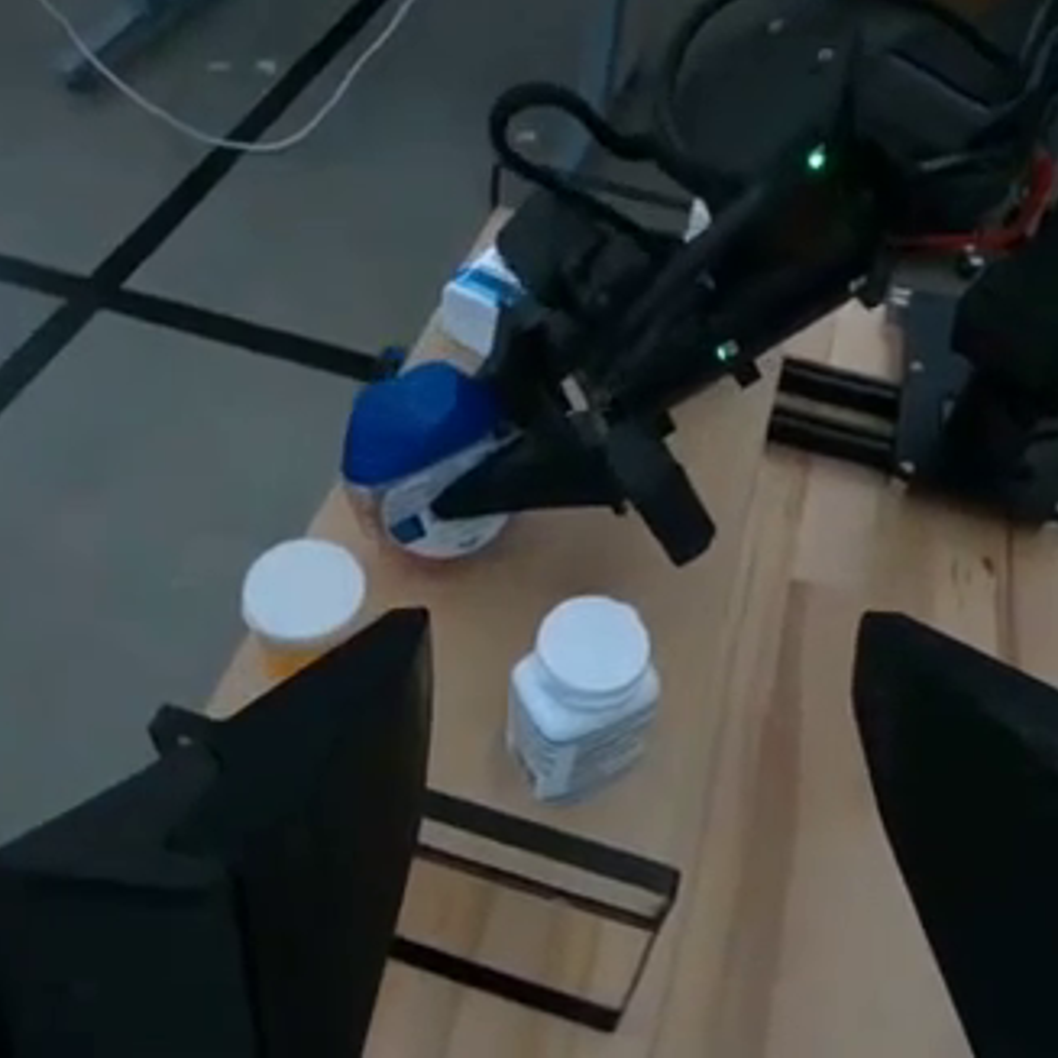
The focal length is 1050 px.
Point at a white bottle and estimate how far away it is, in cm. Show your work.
Pixel: (584, 684)
Endpoints: (513, 692), (655, 707)
Apparent size = √((655 − 513)² + (707 − 692)²) = 143 px
Actual size ≈ 5.1 cm
Depth = focal length × actual size ÷ apparent size = 1050 × 5.1 ÷ 143 = 37.4 cm
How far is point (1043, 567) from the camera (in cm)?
70.5
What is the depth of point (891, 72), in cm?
35.5
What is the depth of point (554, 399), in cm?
42.8
